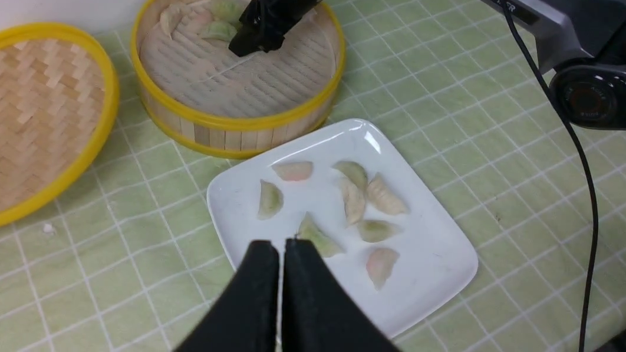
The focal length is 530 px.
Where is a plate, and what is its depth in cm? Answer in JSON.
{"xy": [435, 268], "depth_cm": 56.5}
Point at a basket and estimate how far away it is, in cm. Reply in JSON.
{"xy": [230, 103], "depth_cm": 64.0}
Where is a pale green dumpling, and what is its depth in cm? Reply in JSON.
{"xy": [220, 31], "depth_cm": 68.9}
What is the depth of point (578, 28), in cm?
44.3
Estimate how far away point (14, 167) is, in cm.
57.3
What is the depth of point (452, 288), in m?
0.548
